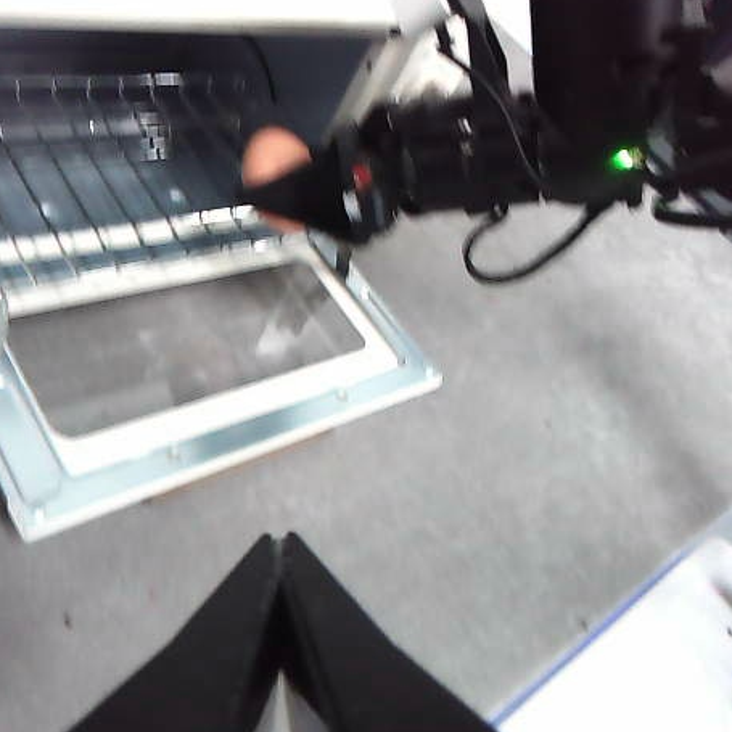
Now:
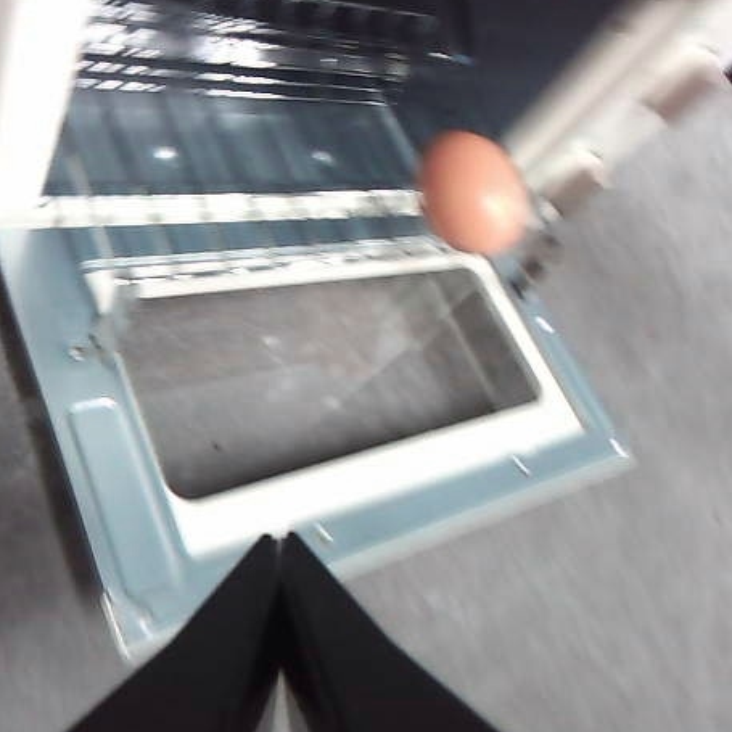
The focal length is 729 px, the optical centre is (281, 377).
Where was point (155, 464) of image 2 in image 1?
[41, 418]
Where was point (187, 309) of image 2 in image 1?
[74, 320]
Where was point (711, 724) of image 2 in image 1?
[544, 577]
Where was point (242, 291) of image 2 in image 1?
[113, 301]
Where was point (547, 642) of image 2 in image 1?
[391, 526]
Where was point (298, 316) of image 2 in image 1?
[167, 314]
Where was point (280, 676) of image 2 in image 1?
on the gripper
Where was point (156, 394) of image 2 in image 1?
[53, 380]
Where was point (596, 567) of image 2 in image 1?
[434, 470]
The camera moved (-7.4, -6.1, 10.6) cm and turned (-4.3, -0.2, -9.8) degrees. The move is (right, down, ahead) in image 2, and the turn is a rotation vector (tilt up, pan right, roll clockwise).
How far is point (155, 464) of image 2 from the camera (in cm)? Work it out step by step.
Match in image 1: (41, 418)
Lens distortion: small
Without the rotation = (41, 418) rotated by (4.3, 0.2, 9.8) degrees = (45, 322)
Disparity in y = 322 - 464 = -142 px
Pixels from centre = 322 - 377 = -55 px
Depth = (focal length * move down - pixels from centre * move ahead) / disparity = (729 * (-6.1) - (-55) * 10.6) / (-142) = (-4446.9 - (-583)) / (-142) = -3863.9 / (-142) = 27.2 cm
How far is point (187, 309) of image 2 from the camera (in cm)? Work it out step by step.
Match in image 1: (74, 320)
Lens distortion: small
Without the rotation = (74, 320) rotated by (4.3, 0.2, 9.8) degrees = (92, 230)
Disparity in x = 92 - 187 = -95 px
Pixels from centre = 92 - 281 = -189 px
Depth = (focal length * move right - pixels from centre * move ahead) / disparity = (729 * (-7.4) - (-189) * 10.6) / (-95) = (-5394.6 - (-2003.4)) / (-95) = -3391.2 / (-95) = 35.7 cm
